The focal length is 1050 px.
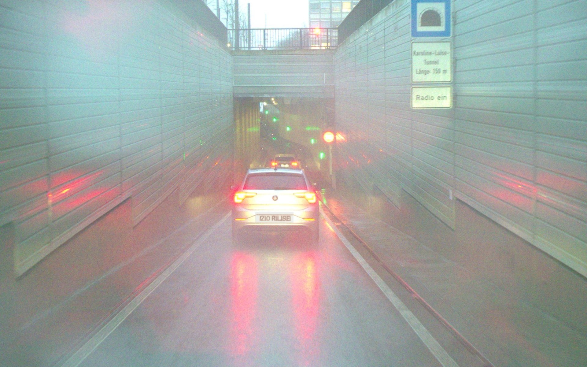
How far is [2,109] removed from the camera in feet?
27.9

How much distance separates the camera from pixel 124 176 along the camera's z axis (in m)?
14.6

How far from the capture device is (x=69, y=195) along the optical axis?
1091cm

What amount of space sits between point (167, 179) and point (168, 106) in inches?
55.7

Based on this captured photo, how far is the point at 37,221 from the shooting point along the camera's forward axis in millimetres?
9513

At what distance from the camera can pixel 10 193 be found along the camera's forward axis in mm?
8644

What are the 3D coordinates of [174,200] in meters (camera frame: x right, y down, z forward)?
(-2.33, 0.41, 20.78)

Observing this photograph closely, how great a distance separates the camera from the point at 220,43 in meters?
35.3

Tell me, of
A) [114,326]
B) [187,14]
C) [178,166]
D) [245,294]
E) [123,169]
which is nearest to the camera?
[114,326]

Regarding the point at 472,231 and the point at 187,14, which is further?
the point at 187,14

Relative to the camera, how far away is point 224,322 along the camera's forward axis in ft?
62.1

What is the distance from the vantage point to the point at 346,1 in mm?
14924

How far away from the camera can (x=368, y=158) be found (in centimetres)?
1514

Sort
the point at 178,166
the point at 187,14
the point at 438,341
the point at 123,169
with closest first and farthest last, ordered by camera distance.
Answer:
the point at 438,341 < the point at 123,169 < the point at 178,166 < the point at 187,14

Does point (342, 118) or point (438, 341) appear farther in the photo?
point (342, 118)

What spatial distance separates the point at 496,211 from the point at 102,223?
4.85 m

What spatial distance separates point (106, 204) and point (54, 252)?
3000 millimetres

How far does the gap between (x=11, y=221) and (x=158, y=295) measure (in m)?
3.53

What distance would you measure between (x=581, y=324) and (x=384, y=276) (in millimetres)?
6001

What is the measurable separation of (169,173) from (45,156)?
1010cm

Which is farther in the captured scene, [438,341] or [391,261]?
[391,261]

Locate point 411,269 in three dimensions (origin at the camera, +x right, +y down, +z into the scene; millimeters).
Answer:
(1716, 1280, 14992)

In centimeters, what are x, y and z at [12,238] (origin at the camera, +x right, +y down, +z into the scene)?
(-231, 48, 867)
